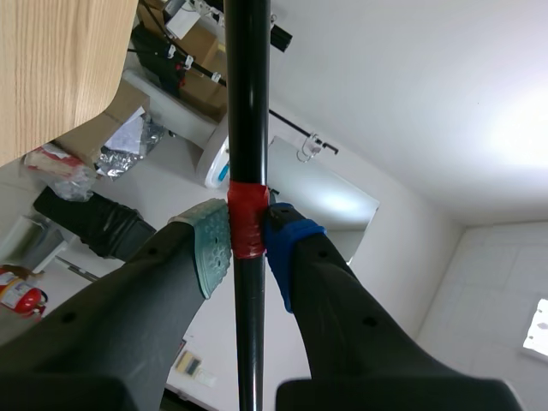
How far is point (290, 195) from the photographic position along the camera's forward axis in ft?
8.376

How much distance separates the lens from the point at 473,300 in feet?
7.203

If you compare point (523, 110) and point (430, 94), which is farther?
point (430, 94)

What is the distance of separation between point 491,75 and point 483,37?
0.625ft

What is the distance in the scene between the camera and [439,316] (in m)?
2.387

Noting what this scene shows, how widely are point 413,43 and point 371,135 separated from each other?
2.680 feet

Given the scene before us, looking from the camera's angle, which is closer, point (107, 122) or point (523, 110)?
point (523, 110)

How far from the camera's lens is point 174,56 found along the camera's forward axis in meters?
1.669

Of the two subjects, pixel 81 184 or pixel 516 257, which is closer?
pixel 81 184

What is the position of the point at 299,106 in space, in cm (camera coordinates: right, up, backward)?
(13.5, 66.0, -228.0)

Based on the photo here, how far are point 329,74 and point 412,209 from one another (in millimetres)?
1327

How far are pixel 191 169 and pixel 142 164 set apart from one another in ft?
1.048

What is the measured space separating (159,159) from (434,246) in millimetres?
2158

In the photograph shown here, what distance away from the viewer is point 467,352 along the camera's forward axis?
78.88 inches

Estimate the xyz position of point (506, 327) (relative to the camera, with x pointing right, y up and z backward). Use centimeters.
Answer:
(128.9, -70.5, -187.6)

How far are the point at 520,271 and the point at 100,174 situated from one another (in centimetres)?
251.1

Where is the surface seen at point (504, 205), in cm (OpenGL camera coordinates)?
(147.2, -1.6, -216.3)

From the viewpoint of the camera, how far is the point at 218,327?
2.266 metres

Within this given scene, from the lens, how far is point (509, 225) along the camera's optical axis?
230.3cm

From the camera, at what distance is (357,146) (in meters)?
2.373

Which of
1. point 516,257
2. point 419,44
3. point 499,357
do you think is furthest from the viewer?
point 516,257

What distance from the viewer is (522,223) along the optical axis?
2.215 meters

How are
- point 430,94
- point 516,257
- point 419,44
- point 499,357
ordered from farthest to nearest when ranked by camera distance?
1. point 516,257
2. point 499,357
3. point 430,94
4. point 419,44
